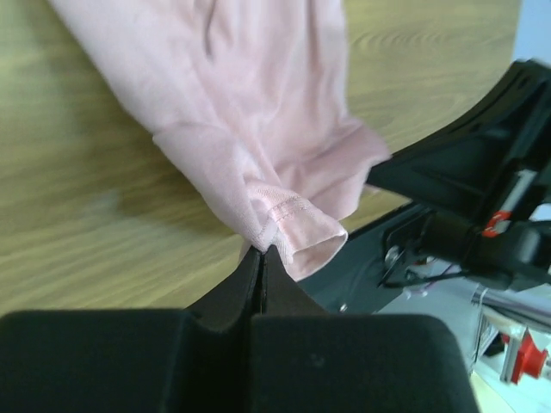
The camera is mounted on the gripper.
Operator: which of the surface at (213, 36) and the surface at (300, 35) does the camera see from farther away
A) the surface at (213, 36)
B) the surface at (300, 35)
Robot: B
Operator: Tell me how far into the scene the surface at (519, 28) sits, measured from the camera.
A) 85.7 in
B) 21.6 in
C) 170.9 in
D) 43.0 in
Robot: B
Operator: For this image, is the camera closer to the surface at (426, 40) or not, when compared with the surface at (286, 175)?
A) Yes
B) No
Robot: B
Operator: Estimate depth: the surface at (148, 83).
A) 13.5 in
B) 7.2 in
Robot: B
Operator: How far does the surface at (230, 123) lie from the point of view of this shot?
A) 8.9 in
B) 19.2 in
Robot: A
Operator: Estimate how far the surface at (286, 175) lies from the surface at (148, 83) in the physical scene.
A) 2.9 in
B) 4.5 in
C) 1.8 in
D) 1.1 in
Robot: B
